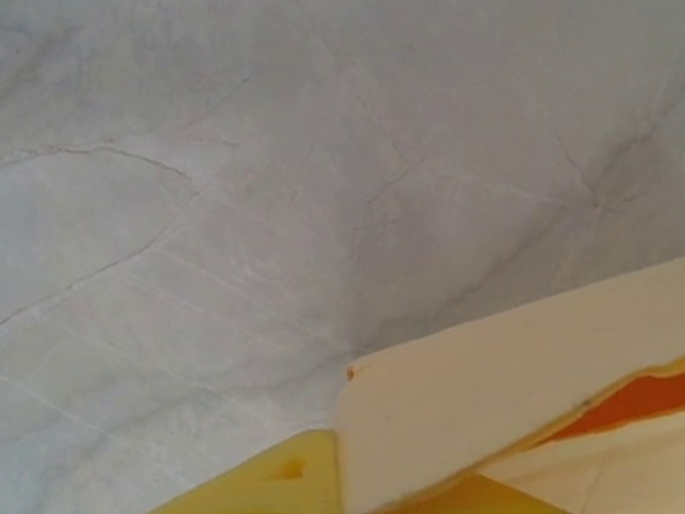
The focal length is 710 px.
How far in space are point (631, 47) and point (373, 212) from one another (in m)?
0.09

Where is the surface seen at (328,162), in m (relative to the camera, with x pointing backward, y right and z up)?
(-0.205, -0.004, 0.028)

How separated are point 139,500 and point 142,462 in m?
0.01

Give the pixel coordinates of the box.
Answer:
[646, 372]

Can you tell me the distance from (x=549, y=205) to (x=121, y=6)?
0.458ft

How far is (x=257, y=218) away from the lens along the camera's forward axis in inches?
8.16

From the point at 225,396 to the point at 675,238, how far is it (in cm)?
13.8

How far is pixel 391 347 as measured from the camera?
20.5 cm

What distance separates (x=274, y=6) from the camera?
0.20 m

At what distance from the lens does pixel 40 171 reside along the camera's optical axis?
0.21 metres

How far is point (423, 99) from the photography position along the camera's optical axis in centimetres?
20.3

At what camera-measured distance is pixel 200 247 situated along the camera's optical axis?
0.684 ft

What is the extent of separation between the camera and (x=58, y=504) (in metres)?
0.21

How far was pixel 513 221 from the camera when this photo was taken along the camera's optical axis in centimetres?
20.3

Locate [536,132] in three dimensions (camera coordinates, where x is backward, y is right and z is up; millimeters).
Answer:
(-202, 56, 36)
